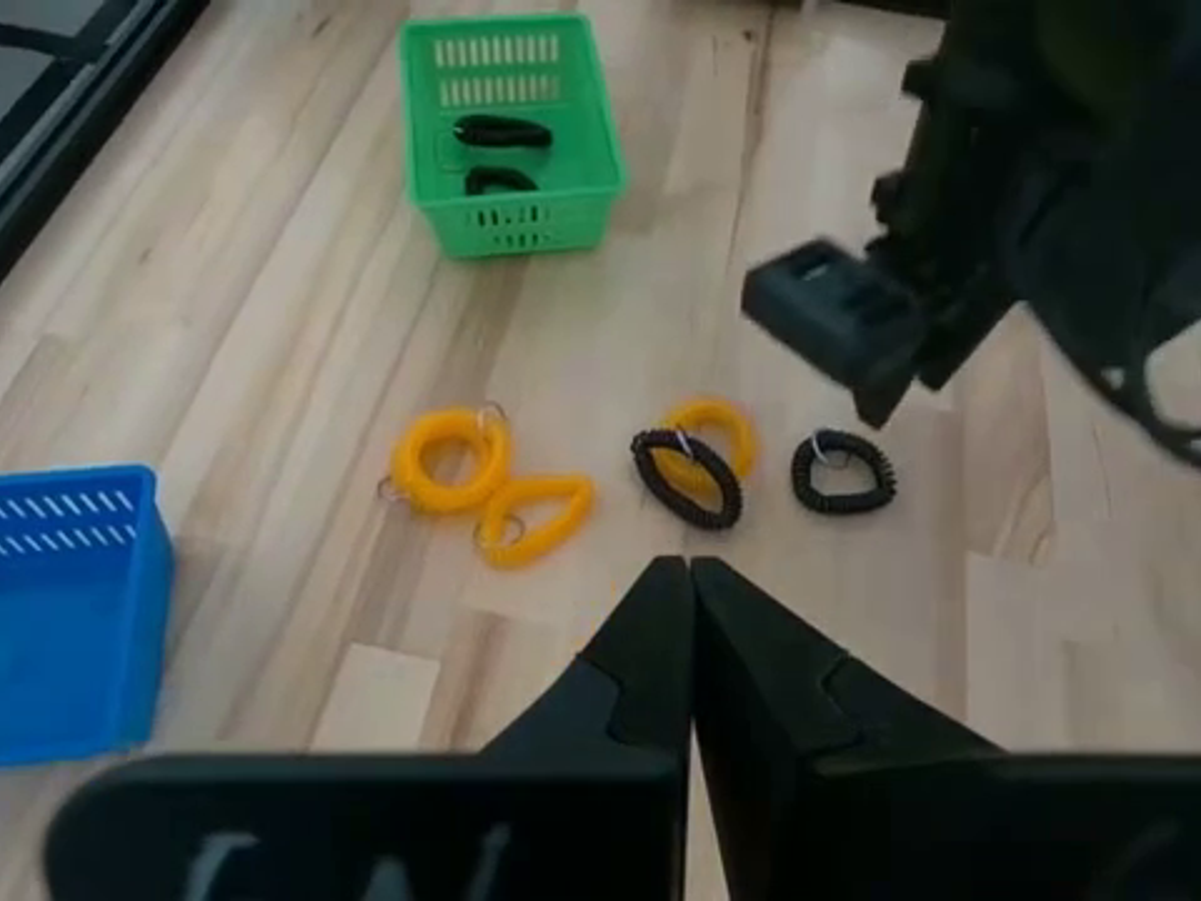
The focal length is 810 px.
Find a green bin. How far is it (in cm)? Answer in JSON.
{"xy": [496, 63], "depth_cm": 50.3}
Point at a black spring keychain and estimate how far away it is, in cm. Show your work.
Location: (829, 441)
Opposite edges: (791, 473), (894, 473)
Size in the image = 894 - 791 = 103 px
Physical size ≈ 5.2 cm
Depth = focal length · physical size / size in the image = 810 · 5.2 / 103 = 40.9 cm
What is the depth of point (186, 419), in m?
0.406
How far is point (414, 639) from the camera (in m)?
0.360
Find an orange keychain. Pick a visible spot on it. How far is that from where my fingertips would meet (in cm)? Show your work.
Where the fingertips would meet: pixel (692, 599), depth ≈ 11.0 cm
Orange keychain: pixel (536, 489), depth ≈ 39.0 cm
Ahead = object depth - fingertip depth = 39.0 - 11.0 = 28.0 cm
Right of the fingertips ≈ -4.9 cm
Down from the fingertips ≈ -0.4 cm
Total distance = √(ahead² + right² + down²) = √(28.0² + (-4.9)² + (-0.4)²) = 28.4 cm
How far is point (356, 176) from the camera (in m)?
0.496
